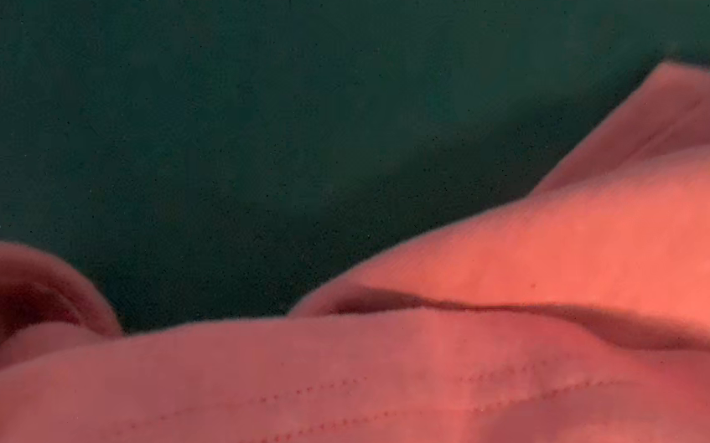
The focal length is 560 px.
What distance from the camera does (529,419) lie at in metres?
0.099

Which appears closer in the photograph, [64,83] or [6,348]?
[6,348]

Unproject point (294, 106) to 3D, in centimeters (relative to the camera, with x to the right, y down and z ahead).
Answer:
(-1.3, -2.1, 12.4)

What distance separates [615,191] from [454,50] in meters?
0.042

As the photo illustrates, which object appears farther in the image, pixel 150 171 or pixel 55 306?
pixel 150 171

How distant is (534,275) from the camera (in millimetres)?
111

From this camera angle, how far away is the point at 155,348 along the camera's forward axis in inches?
3.42

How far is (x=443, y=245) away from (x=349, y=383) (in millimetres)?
32

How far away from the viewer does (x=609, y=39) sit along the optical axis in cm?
12.9

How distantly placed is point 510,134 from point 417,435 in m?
0.065

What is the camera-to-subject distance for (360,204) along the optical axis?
0.125 metres

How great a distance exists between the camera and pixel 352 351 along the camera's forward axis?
96 mm

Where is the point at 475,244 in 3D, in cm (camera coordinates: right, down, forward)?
(2.3, 0.5, 11.0)

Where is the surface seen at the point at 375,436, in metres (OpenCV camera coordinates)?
(0.003, 0.034, 0.091)

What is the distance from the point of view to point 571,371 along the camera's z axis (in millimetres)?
103

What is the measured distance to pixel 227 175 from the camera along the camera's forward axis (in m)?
0.123

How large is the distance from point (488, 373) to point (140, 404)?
61mm

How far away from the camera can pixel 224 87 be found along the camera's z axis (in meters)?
0.122

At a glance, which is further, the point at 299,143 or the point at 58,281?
the point at 299,143

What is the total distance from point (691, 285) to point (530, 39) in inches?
2.22

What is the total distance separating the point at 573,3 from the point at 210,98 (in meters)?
0.076
